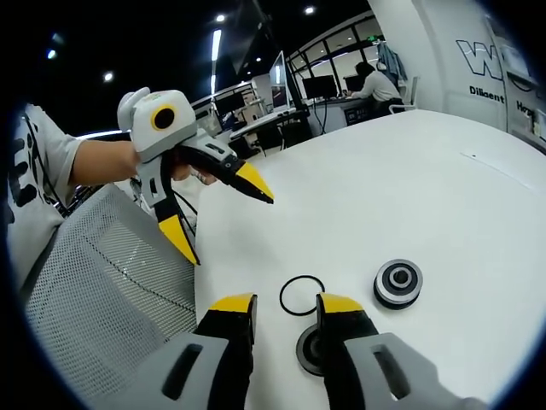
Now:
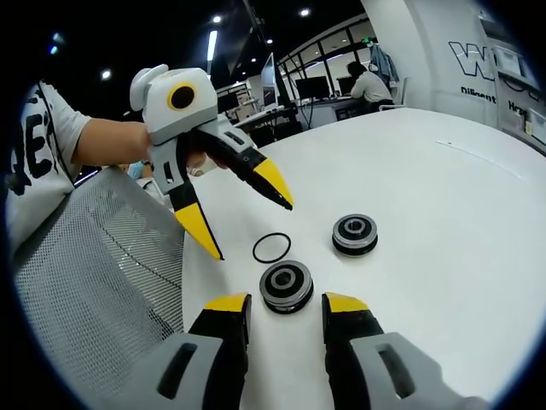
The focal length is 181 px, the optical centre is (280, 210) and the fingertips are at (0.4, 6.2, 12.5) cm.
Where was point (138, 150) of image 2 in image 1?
[129, 168]
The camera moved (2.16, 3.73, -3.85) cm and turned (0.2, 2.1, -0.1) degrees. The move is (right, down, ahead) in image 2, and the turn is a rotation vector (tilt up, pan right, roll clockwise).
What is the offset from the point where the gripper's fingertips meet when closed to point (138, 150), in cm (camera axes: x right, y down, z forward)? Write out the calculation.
Match in image 1: (129, 168)
Lens distortion: too large to triangulate
Depth by eye ≈ 16.8 cm
Right of the camera ≈ -18.0 cm
Down from the camera ≈ -7.6 cm
Offset = (right, down, depth) − fingertips = (-18.0, -7.6, 16.8) − (0.4, 6.2, 12.5) = (-18.4, -13.8, 4.3) cm
Would closing now pinch that exact spot? no
